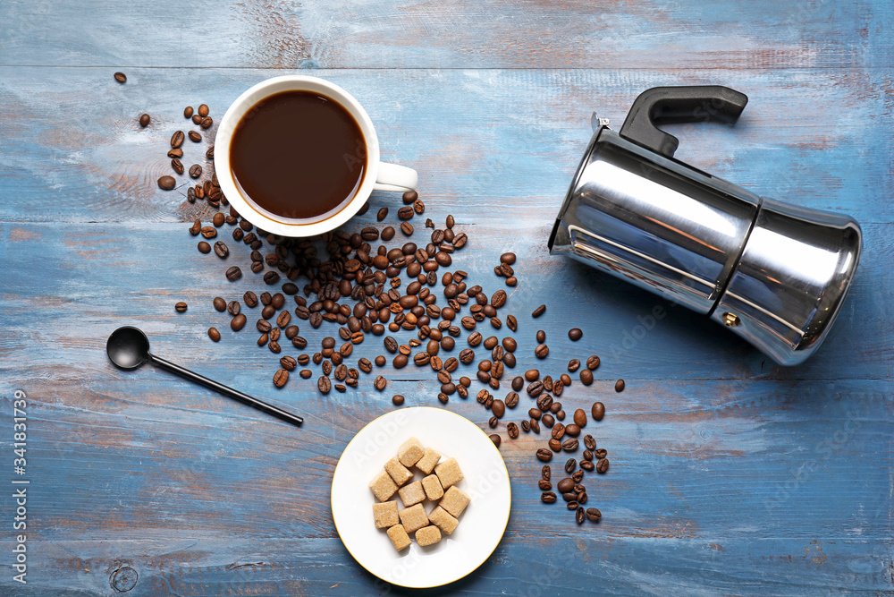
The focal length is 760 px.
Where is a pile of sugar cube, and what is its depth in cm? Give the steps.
Position in the image: (417, 496)
Endpoints: (409, 546), (426, 447)
Size in the image = √((426 − 409)² + (546 − 447)²) = 100 px
Actual size ≈ 6.3 cm
Depth = focal length × actual size / size in the image = 760 × 6.3 / 100 = 47.9 cm
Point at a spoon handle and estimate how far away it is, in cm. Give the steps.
Position in the image: (228, 391)
Endpoints: (149, 357), (303, 422)
Size in the image = √((303 − 149)² + (422 − 357)²) = 167 px
Actual size ≈ 10.9 cm
Depth = focal length × actual size / size in the image = 760 × 10.9 / 167 = 49.6 cm
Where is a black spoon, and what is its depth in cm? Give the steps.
Position in the image: (138, 354)
Endpoints: (109, 338), (300, 422)
Size in the image = √((300 − 109)² + (422 − 338)²) = 209 px
Actual size ≈ 13.8 cm
Depth = focal length × actual size / size in the image = 760 × 13.8 / 209 = 50.2 cm
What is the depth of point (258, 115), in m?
0.45
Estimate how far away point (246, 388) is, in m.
0.50
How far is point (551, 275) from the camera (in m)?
0.51
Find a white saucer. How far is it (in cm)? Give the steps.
Position in the image: (473, 482)
Endpoints: (332, 497), (510, 498)
Size in the image = √((510 − 332)² + (498 − 497)²) = 178 px
Actual size ≈ 11.4 cm
Depth = focal length × actual size / size in the image = 760 × 11.4 / 178 = 48.7 cm
